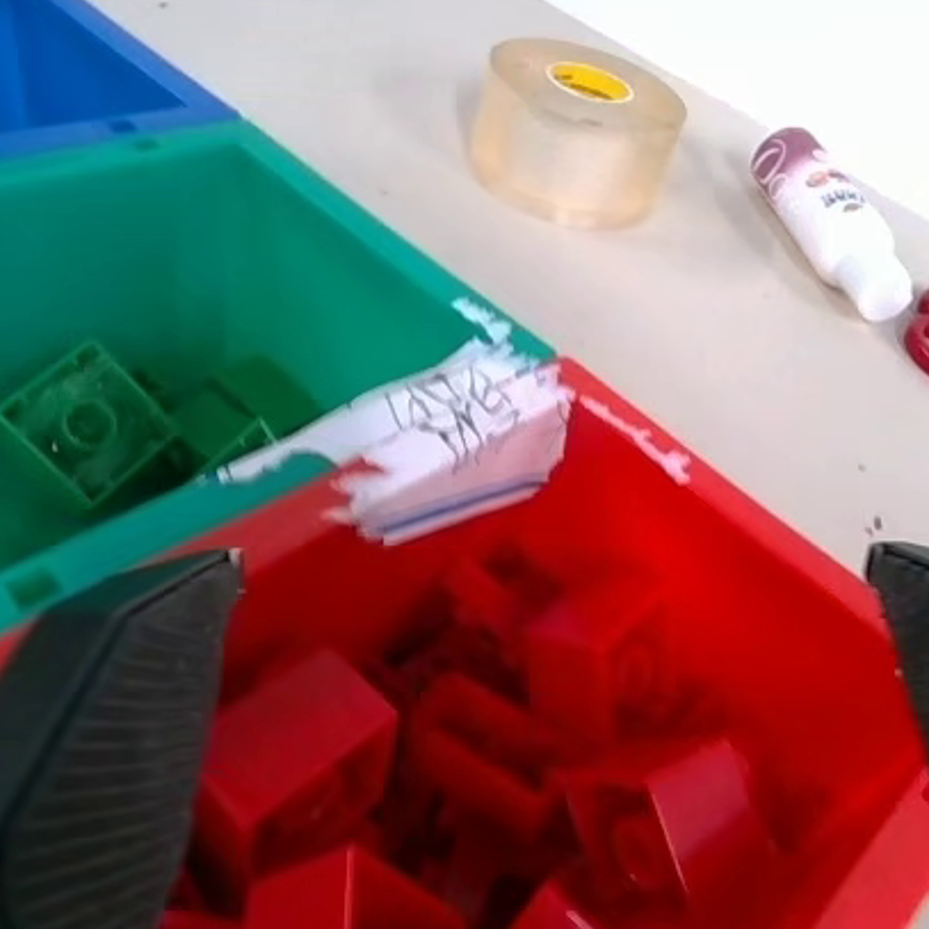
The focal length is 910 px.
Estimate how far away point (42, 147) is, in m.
0.21
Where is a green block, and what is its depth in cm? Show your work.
Position in the image: (85, 430)
Opposite edges: (33, 379), (140, 486)
Span in pixels = sqrt((140 - 33)^2 + (486 - 379)^2) = 151 px
True span ≈ 3.6 cm
Distance = focal length * true span / span in pixels = 910 * 3.6 / 151 = 21.7 cm
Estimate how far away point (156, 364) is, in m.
0.26
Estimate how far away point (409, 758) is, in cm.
18.2
